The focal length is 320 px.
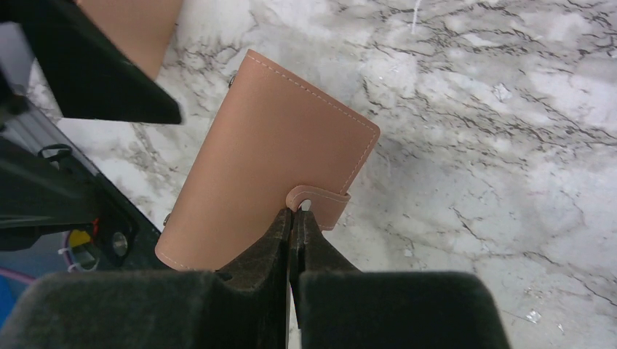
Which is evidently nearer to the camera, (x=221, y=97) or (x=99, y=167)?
(x=221, y=97)

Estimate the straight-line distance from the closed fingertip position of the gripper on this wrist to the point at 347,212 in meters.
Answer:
0.108

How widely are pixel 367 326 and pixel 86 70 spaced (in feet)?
0.644

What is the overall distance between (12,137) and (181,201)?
1.981 feet

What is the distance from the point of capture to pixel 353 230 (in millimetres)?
250

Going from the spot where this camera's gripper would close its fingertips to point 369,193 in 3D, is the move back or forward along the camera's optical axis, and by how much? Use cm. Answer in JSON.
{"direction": "forward", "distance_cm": 9.2}

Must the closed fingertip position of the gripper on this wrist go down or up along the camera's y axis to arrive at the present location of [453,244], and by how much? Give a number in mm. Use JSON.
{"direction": "down", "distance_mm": 28}

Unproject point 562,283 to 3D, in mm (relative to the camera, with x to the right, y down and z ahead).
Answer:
(150, 64, 187)

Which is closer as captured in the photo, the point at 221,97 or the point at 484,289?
the point at 484,289

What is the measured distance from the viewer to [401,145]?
0.746 feet

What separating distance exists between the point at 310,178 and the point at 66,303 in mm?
119

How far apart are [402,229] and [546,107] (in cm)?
11.7

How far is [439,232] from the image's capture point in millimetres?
218

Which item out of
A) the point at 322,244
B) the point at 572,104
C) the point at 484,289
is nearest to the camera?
the point at 484,289

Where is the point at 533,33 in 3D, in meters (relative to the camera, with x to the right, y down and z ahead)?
(0.134, -0.086, 0.187)

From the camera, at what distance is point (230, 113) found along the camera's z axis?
0.439 feet

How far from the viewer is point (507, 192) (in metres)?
0.198

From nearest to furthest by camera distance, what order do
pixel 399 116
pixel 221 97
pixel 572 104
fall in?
pixel 572 104 < pixel 399 116 < pixel 221 97

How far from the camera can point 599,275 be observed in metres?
0.178

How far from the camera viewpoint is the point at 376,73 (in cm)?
23.3

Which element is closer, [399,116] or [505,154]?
[505,154]

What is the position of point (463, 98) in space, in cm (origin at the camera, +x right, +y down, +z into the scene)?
(10.1, -5.1, 20.6)

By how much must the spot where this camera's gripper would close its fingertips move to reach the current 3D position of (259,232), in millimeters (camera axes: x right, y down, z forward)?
(-18, 8, 1)

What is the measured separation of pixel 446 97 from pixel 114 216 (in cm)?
40.0

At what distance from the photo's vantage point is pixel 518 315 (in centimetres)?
19.8

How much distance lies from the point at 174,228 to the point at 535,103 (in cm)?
21.5

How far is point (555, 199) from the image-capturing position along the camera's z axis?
0.186 meters
